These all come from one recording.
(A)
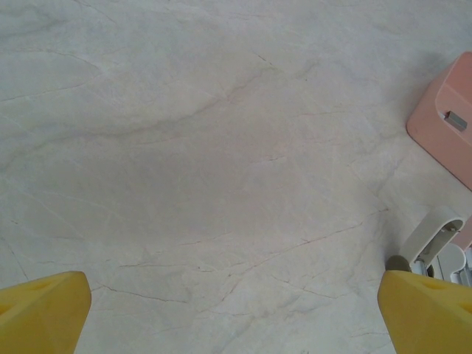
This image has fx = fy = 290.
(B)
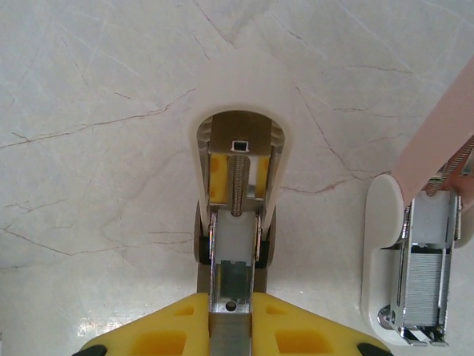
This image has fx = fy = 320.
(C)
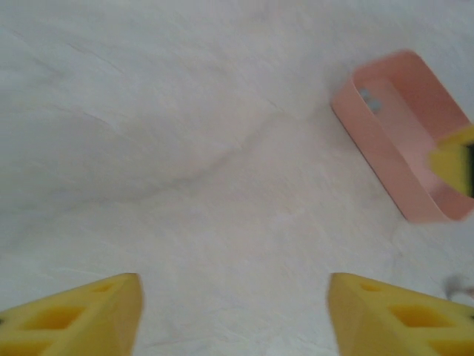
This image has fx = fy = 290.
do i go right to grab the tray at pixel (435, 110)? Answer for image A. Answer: Yes
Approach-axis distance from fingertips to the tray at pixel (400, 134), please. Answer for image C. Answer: Approximately 27.1 cm.
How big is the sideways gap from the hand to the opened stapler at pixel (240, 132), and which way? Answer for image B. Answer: About 0.2 cm to the right, I think.
